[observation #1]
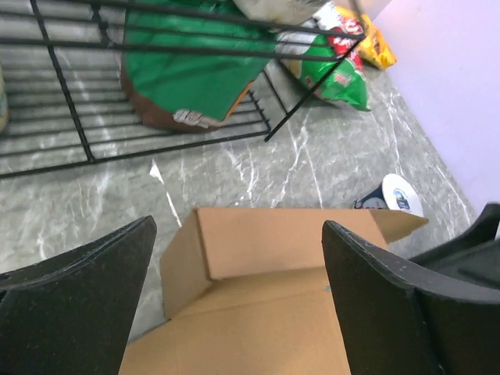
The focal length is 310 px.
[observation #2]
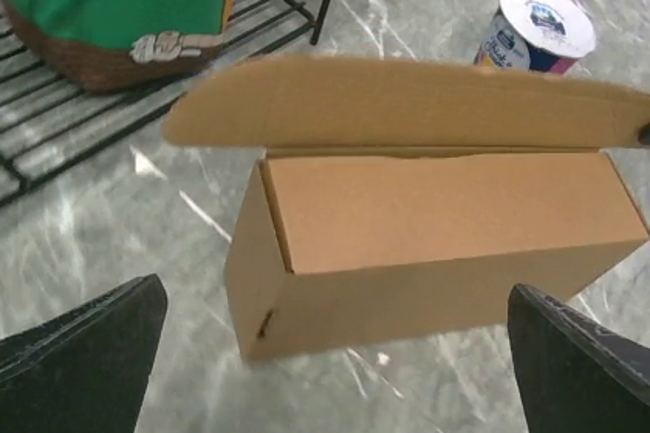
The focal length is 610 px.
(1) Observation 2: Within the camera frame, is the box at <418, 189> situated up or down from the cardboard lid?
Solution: down
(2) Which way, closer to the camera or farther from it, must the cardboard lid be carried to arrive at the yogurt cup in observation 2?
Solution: farther
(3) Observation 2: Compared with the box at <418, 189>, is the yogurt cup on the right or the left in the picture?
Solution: right
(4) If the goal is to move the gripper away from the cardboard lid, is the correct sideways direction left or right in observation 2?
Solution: right
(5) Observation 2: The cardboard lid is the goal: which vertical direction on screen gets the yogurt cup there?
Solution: down
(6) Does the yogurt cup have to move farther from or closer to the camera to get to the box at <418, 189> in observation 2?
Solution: closer
